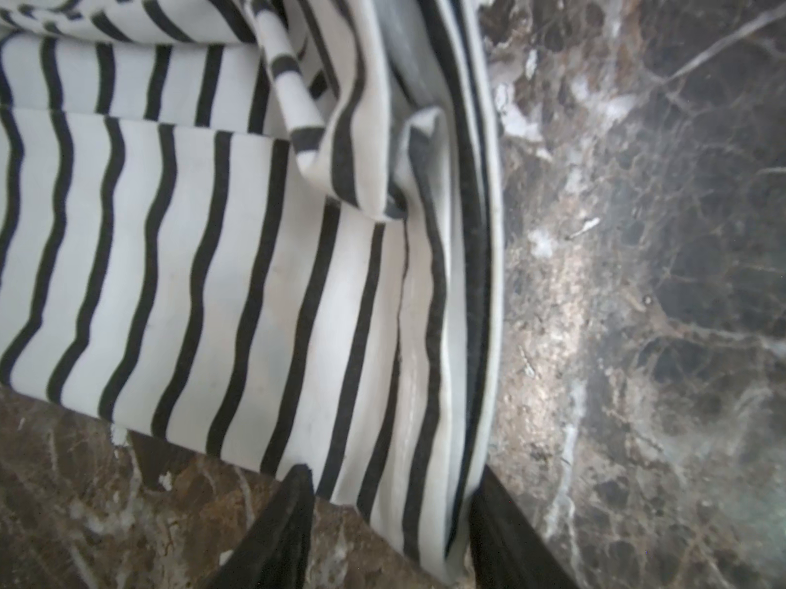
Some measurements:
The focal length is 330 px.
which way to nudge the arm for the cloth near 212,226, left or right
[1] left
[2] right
[1]

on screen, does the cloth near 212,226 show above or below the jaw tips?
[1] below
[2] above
[2]

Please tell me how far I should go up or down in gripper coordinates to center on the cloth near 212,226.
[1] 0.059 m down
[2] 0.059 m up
[2]

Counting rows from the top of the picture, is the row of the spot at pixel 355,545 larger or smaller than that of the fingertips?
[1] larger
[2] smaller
[1]

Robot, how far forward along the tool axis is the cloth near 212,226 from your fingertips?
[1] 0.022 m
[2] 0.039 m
[2]

